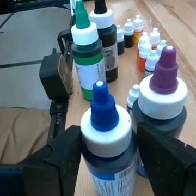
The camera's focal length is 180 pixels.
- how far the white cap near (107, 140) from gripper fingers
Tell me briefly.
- The white cap near (107, 140) sits 0.022 metres from the gripper's fingertips.
